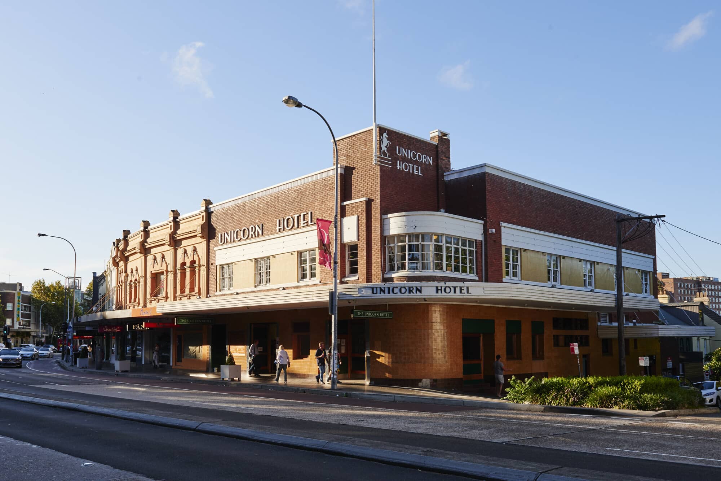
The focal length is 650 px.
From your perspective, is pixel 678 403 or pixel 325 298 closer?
pixel 678 403

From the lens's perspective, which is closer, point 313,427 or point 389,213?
point 313,427

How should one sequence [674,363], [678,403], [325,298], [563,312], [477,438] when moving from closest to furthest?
[477,438] → [678,403] → [325,298] → [563,312] → [674,363]

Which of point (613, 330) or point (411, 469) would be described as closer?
point (411, 469)

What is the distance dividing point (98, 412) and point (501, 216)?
816 inches

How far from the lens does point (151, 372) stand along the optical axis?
40.2 metres

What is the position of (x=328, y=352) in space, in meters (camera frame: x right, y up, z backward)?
(-1.39, -4.83, -28.16)

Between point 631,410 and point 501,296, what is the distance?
8351 millimetres

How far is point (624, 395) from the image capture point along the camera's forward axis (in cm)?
1938

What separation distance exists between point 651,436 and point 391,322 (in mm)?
15774

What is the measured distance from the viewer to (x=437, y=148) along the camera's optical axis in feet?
107

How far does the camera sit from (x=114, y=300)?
56.0 meters

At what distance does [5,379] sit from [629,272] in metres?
36.9

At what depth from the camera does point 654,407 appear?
18953 mm

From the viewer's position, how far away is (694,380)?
181 feet

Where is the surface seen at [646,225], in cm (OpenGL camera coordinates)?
(1854, 98, -4244)

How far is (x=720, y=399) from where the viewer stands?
28.5 metres

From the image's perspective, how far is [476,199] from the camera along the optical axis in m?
31.1

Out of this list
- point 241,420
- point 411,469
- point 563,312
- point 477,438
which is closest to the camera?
point 411,469

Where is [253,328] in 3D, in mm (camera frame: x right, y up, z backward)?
(-5869, -4826, -36031)

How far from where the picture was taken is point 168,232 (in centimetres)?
4331

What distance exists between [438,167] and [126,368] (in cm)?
2451

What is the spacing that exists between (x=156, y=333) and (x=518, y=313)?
26.3 m
